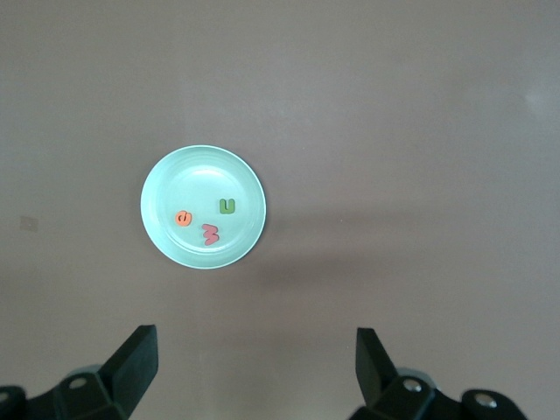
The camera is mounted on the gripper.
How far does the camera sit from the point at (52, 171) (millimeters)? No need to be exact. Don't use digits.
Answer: five hundred fifty-four millimetres
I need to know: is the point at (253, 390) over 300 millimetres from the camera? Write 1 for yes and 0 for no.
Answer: 1
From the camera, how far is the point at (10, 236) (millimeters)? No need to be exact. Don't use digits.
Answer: five hundred seventy-two millimetres
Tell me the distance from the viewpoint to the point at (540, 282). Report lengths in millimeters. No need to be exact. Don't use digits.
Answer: five hundred sixty-five millimetres
